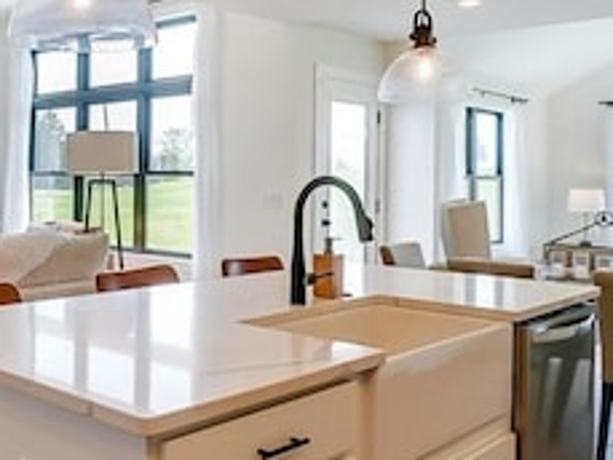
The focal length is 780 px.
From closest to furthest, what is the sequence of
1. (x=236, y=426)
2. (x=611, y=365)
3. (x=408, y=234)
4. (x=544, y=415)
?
(x=236, y=426)
(x=544, y=415)
(x=611, y=365)
(x=408, y=234)

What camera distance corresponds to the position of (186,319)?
2.04 metres

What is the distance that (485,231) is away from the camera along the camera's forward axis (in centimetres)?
603

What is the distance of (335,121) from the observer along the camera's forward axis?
21.3 feet

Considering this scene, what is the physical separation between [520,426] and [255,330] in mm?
988

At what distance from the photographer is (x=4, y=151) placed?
7.99m

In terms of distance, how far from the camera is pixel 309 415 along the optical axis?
160 cm

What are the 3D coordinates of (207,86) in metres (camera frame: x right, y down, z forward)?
(-0.74, -1.05, 5.52)

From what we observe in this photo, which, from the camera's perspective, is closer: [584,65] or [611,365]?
[611,365]

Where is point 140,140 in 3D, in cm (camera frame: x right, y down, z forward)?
(-151, -81, 675)

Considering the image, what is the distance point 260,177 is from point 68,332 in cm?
413

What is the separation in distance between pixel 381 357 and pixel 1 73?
7.32 meters

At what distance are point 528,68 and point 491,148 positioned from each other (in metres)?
0.97

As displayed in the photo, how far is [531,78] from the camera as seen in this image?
8489 mm

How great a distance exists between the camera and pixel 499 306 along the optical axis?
247cm

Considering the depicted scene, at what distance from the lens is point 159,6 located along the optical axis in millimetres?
6024

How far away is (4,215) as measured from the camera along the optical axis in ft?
25.3

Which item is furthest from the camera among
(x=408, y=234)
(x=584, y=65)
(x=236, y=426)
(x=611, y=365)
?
(x=584, y=65)

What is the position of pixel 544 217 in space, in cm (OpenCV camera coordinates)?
(269, -19, 945)

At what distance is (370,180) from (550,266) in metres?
2.49

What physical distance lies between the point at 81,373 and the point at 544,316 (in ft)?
5.39

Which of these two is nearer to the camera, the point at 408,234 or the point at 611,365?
the point at 611,365
